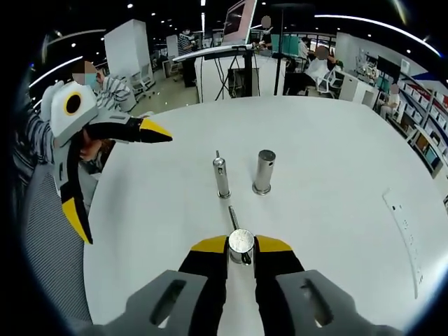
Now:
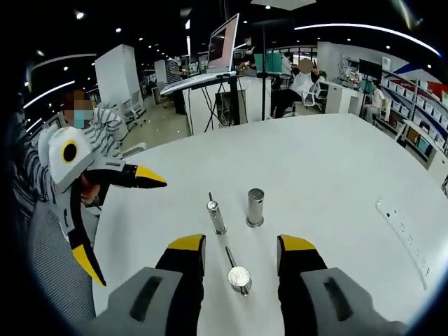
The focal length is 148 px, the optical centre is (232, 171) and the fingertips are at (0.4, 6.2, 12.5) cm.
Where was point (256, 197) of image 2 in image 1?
[267, 159]
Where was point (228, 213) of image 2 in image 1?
[234, 177]
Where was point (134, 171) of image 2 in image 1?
[138, 124]
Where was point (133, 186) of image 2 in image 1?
[136, 140]
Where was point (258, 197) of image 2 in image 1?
[269, 159]
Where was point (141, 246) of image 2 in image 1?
[139, 208]
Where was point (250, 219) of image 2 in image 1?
[256, 185]
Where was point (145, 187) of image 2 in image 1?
[150, 142]
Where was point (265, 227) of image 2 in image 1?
[272, 195]
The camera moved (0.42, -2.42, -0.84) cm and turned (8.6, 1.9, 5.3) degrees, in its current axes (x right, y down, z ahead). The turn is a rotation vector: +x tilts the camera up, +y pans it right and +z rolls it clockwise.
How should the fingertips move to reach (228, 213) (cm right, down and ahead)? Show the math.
In image 1: (234, 177)
Lens distortion: too large to triangulate
Depth ≈ 23.1 cm
Right of the camera ≈ -0.7 cm
Down from the camera ≈ 6.9 cm
From the fingertips = (right, down, depth) - fingertips = (-0.7, 6.9, 23.1) - (0.4, 6.2, 12.5) = (-1.1, 0.7, 10.6) cm
Between the fingers? no
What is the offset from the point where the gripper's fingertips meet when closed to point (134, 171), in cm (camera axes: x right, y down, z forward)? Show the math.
In image 1: (138, 124)
Lens distortion: too large to triangulate
Depth ≈ 17.0 cm
Right of the camera ≈ -13.5 cm
Down from the camera ≈ 0.1 cm
From the fingertips = (right, down, depth) - fingertips = (-13.5, 0.1, 17.0) - (0.4, 6.2, 12.5) = (-13.9, -6.1, 4.5) cm
Between the fingers? no
